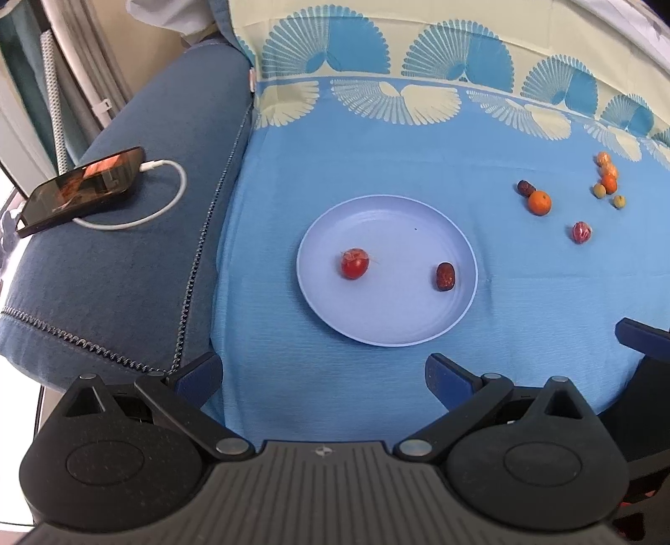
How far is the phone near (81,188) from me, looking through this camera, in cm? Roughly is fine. In this image, the depth of the phone near (81,188) is roughly 23 centimeters.
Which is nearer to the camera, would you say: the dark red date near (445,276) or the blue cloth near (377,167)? Between the dark red date near (445,276) and the blue cloth near (377,167), the one closer to the camera is the dark red date.
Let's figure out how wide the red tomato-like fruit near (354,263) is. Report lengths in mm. The estimated width of the red tomato-like fruit near (354,263) is 32 millimeters.
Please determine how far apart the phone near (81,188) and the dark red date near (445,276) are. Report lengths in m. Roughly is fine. The direct distance between the phone near (81,188) and the dark red date near (445,276) works out to 0.40 meters.
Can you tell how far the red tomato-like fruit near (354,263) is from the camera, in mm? The camera sees the red tomato-like fruit near (354,263) at a depth of 337 millimeters.
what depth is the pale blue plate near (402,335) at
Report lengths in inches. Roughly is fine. Along the camera's viewing axis, the pale blue plate near (402,335) is 12 inches out.
